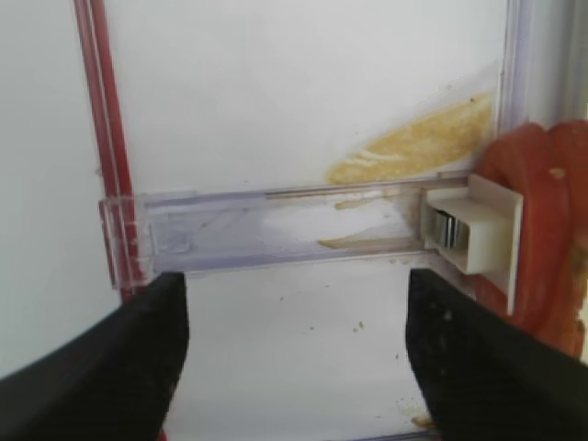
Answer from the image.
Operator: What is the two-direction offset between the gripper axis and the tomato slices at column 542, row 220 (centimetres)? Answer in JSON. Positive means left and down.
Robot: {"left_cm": -8.2, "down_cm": -0.8}
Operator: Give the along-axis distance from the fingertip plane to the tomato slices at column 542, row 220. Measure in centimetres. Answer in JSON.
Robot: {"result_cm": 3.5}
